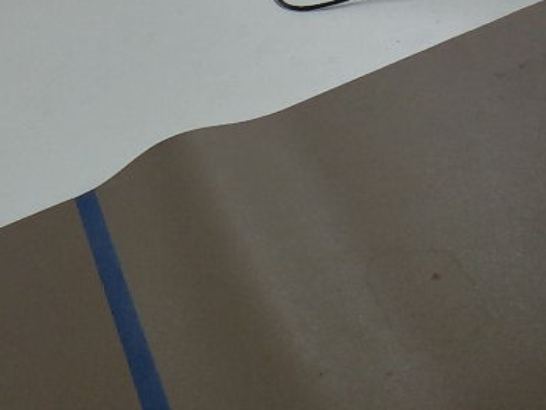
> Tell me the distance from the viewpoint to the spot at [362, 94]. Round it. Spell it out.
thirteen inches
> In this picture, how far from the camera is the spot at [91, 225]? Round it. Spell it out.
twelve inches
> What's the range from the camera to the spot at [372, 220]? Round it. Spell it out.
eleven inches
